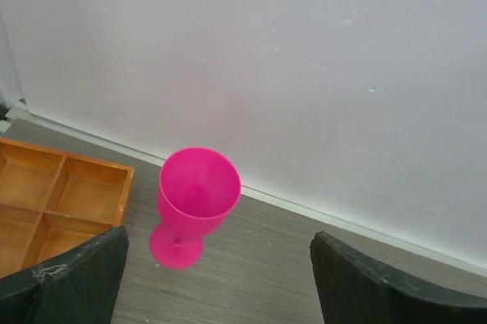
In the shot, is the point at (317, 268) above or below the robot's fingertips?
below

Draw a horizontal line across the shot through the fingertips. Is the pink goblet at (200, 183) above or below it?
above

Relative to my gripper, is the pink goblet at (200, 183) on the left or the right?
left

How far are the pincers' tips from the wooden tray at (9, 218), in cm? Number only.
36.5

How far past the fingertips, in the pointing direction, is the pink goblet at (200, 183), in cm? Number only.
17.5

